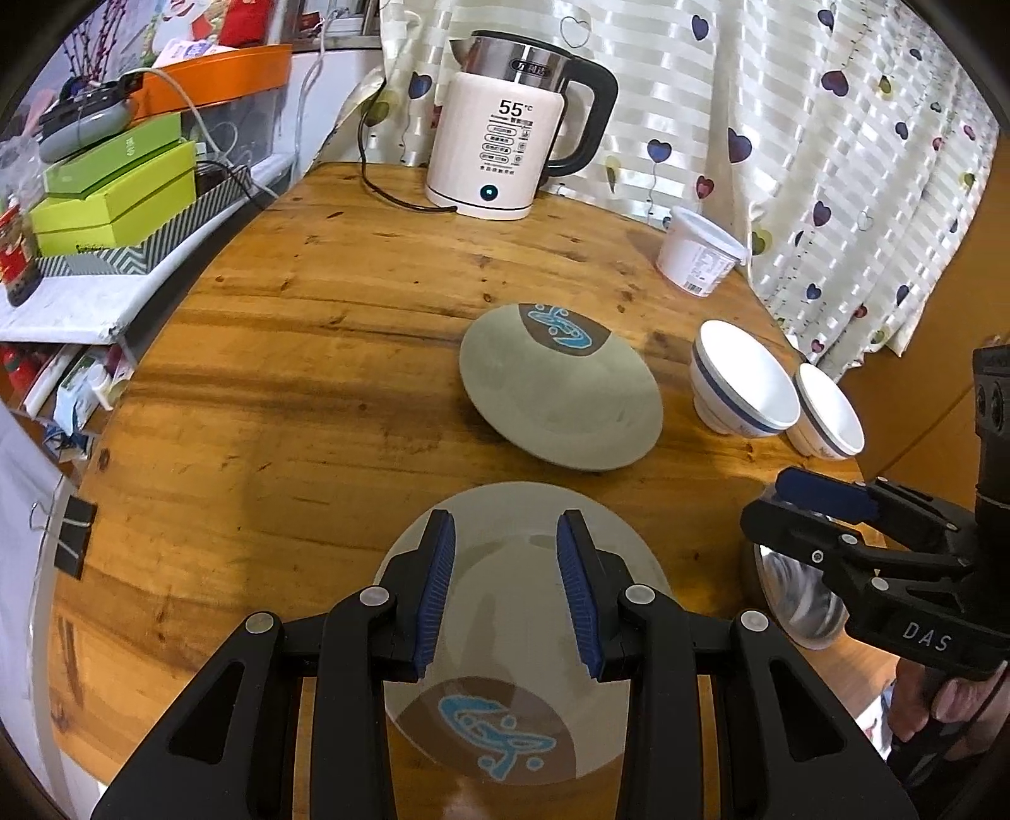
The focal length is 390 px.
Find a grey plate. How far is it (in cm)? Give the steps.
Pixel: (548, 377)
Edge pixels: (465, 333), (656, 439)
Size in the image = √((656 - 465)² + (439 - 333)²) = 218 px
Physical size ≈ 14.8 cm
Depth = focal length × physical size / size in the image = 390 × 14.8 / 218 = 26.5 cm
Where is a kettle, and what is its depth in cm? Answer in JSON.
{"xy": [499, 123], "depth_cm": 32.8}
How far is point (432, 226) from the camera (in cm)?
38.2
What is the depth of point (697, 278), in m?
0.428
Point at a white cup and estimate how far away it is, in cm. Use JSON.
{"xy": [699, 251], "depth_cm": 39.8}
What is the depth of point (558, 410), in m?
0.256
